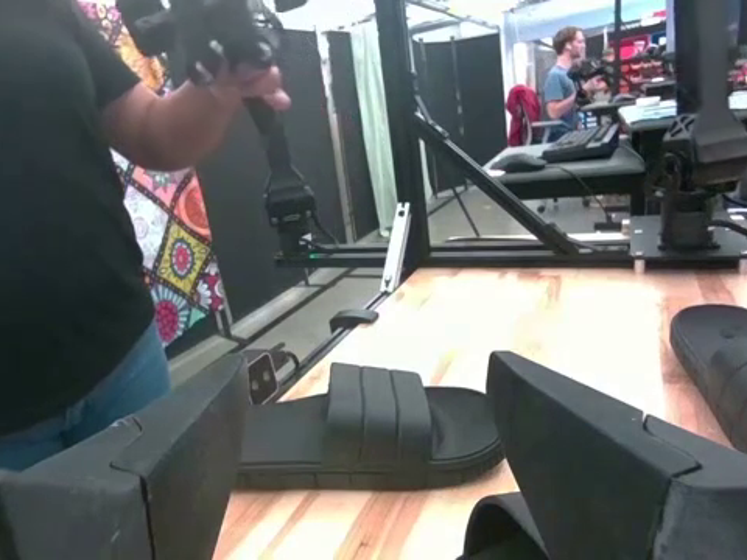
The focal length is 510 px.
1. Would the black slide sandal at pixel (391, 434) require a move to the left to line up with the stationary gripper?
Yes.
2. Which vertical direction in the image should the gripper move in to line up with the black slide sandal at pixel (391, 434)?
Down.
